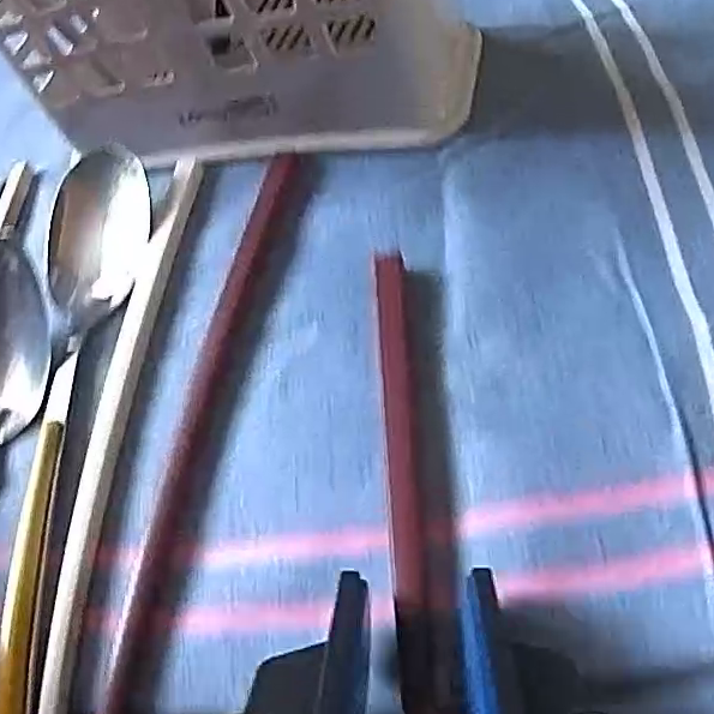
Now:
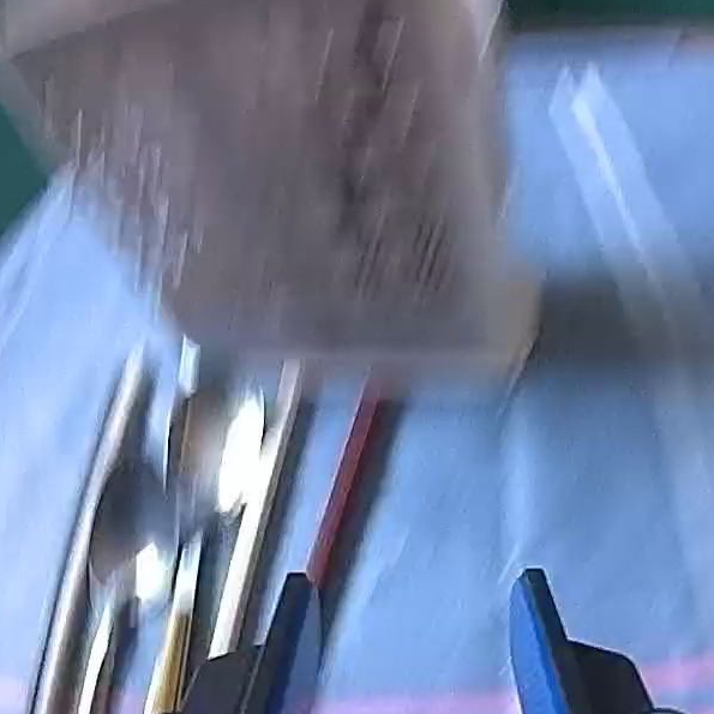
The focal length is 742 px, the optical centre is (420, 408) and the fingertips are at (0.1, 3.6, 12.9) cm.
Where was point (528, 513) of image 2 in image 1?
[464, 294]
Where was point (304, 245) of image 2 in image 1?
[194, 12]
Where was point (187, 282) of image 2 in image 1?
[62, 59]
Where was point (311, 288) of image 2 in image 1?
[205, 61]
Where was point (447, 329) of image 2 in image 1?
[366, 96]
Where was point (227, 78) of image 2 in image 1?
out of view
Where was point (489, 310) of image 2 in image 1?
[415, 70]
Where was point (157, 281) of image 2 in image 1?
[37, 75]
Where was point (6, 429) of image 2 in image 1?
out of view
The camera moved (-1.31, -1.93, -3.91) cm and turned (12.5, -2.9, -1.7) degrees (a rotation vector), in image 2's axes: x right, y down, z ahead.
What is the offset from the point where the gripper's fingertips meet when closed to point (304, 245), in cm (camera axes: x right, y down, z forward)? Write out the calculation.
Same point in image 1: (194, 12)
Lens distortion: too large to triangulate
Estimated depth ≈ 21.9 cm
Right of the camera = (x − centre x) × depth ÷ focal length = (304 − 420) × 21.9 ÷ 742 = -3.4 cm
Down from the camera = (y − centre y) × depth ÷ focal length = (245 − 408) × 21.9 ÷ 742 = -4.8 cm
From the fingertips = (right, down, depth) − fingertips = (-3.4, -4.8, 21.9) − (0.1, 3.6, 12.9) = (-3.5, -8.4, 9.0) cm
Is that point where the fingertips would close? no
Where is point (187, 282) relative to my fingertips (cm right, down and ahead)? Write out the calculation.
Same point in image 1: (62, 59)
Lens distortion: too large to triangulate
Estimated depth ≈ 24.4 cm
Right of the camera ≈ -8.0 cm
Down from the camera ≈ -4.3 cm
From the fingertips = (right, down, depth) − fingertips = (-8.0, -4.3, 24.4) − (0.1, 3.6, 12.9) = (-8.1, -7.9, 11.5) cm
Is that point where the fingertips would close? no
